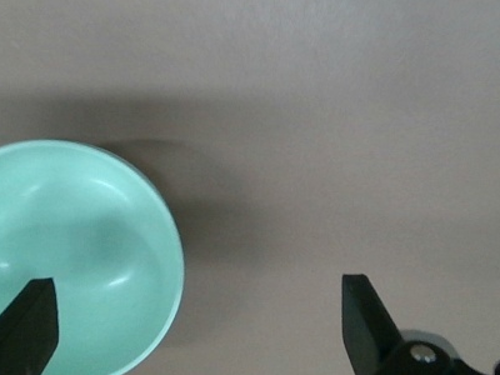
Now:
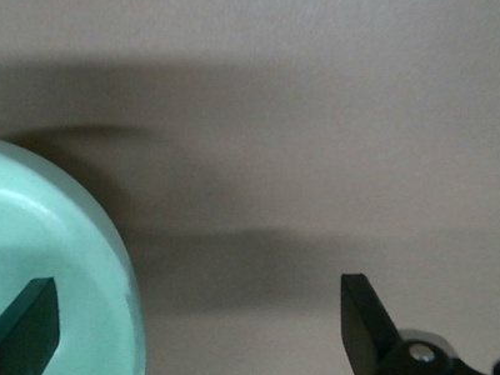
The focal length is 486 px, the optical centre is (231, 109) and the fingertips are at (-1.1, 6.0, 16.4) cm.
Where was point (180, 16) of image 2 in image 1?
[204, 70]
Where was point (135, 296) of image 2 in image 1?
[179, 256]
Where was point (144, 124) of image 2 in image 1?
[181, 139]
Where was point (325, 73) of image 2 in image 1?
[297, 106]
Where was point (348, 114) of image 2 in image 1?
[313, 133]
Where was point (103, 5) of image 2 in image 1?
[155, 63]
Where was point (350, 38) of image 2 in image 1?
[313, 84]
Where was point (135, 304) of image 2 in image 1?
[178, 260]
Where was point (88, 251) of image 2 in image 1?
[146, 224]
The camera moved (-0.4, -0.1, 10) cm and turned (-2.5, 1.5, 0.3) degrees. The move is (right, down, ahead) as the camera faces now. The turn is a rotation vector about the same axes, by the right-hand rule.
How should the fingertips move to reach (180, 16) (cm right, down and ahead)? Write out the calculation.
Match in image 1: (204, 70)
Lens distortion: small
With the camera's turn undone = (204, 70) rotated by (2.5, -1.5, -0.3) degrees = (191, 49)
Shift in y = 49 - 16 = 33 px
Pixels from centre = 49 - 109 = -60 px
Depth = (focal length * move down - pixels from centre * move ahead) / shift = (486 * (-0.1) - (-60) * 10) / 33 = (-48.6 - (-600)) / 33 = 551.4 / 33 = 16.7 cm
Right of the camera = (x - centre x) * depth / focal length = (180 - 231) * 16.7 / 486 = -1.8 cm
Down from the camera = (y - centre y) * depth / focal length = (16 - 109) * 16.7 / 486 = -3.2 cm
Offset = (right, down, depth) - fingertips = (-1.8, -3.2, 16.7) - (-1.1, 6.0, 16.4) = (-0.7, -9.2, 0.3) cm
Between the fingers? no
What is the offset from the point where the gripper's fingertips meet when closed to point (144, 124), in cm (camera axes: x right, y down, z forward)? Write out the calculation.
Match in image 1: (181, 139)
Lens distortion: small
With the camera's turn undone = (181, 139) rotated by (2.5, -1.5, -0.3) degrees = (168, 118)
Shift in x = 168 - 144 = 24 px
Pixels from centre = 168 - 231 = -63 px
Depth = (focal length * move right - pixels from centre * move ahead) / shift = (486 * (-0.4) - (-63) * 10) / 24 = (-194.4 - (-630)) / 24 = 435.6 / 24 = 18.2 cm
Right of the camera = (x - centre x) * depth / focal length = (144 - 231) * 18.2 / 486 = -3.3 cm
Down from the camera = (y - centre y) * depth / focal length = (124 - 109) * 18.2 / 486 = 0.6 cm
Offset = (right, down, depth) - fingertips = (-3.3, 0.6, 18.2) - (-1.1, 6.0, 16.4) = (-2.2, -5.4, 1.8) cm
Between the fingers? no
